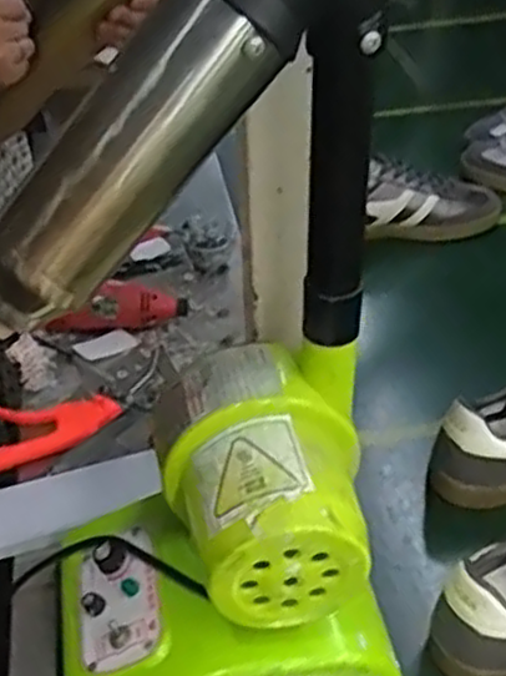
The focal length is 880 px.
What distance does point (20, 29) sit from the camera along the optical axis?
0.77 m

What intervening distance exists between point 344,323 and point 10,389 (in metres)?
0.61

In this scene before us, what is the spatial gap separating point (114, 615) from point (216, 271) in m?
0.51

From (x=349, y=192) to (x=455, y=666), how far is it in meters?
0.37

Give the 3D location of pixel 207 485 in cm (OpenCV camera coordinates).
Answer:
(-2.7, 8.8, 52.2)

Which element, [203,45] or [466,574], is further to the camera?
[466,574]

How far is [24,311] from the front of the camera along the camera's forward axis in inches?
16.94

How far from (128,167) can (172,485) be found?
22.7 cm

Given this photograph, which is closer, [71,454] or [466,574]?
[466,574]

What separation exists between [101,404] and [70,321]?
137 mm

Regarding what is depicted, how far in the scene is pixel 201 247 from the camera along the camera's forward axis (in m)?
1.02

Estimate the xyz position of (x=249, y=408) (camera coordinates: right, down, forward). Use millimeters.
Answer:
(-2, 43, 534)

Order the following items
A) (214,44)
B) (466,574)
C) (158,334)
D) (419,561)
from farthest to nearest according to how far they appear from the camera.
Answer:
(158,334), (419,561), (466,574), (214,44)

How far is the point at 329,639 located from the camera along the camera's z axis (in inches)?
22.21

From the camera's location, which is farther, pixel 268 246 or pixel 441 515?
pixel 441 515

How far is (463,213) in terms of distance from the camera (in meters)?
1.10

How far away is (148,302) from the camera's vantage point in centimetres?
93.3

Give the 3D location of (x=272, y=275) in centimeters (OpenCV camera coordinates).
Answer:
(1.2, -4.1, 58.4)

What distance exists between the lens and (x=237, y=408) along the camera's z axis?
1.749 feet

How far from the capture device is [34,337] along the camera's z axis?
2.995 ft

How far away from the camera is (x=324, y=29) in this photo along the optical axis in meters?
0.41

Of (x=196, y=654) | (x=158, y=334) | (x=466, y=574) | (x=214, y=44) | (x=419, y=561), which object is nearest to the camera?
(x=214, y=44)

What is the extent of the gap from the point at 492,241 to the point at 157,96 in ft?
2.63
